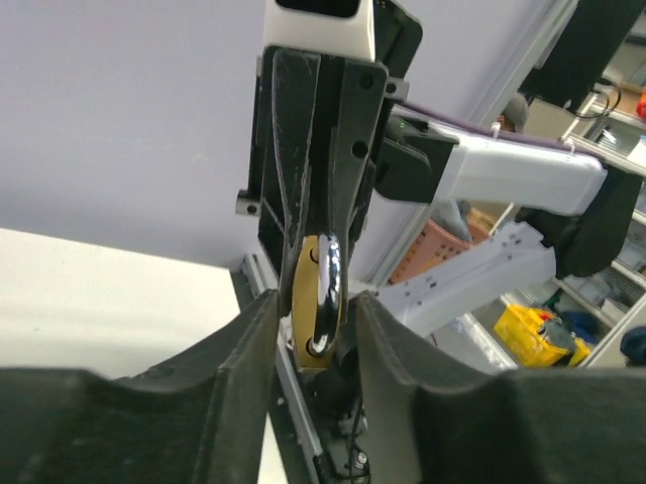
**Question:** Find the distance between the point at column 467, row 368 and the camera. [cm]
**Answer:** 7.6

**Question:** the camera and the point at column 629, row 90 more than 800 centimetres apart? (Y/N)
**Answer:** N

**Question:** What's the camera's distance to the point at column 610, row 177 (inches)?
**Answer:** 14.4

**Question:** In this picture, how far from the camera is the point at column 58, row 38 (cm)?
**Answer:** 45.3

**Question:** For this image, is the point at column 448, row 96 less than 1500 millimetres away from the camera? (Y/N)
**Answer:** Y

